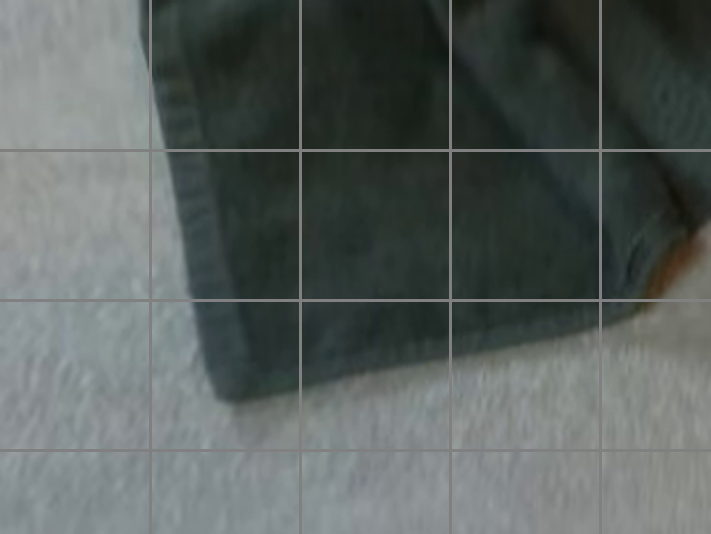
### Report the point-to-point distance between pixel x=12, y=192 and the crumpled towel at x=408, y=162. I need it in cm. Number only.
14.0

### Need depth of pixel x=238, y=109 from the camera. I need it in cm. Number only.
46.7

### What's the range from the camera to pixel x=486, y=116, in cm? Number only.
44.3

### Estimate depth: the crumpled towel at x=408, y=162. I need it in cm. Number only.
44.5

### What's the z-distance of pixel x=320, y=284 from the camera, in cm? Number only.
43.8

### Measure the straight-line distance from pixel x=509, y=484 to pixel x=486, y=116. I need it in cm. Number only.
11.9

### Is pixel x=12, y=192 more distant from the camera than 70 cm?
No

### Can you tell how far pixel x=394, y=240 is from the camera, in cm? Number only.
43.7

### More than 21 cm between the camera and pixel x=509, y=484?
Yes

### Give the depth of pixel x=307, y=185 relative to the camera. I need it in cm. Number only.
45.2

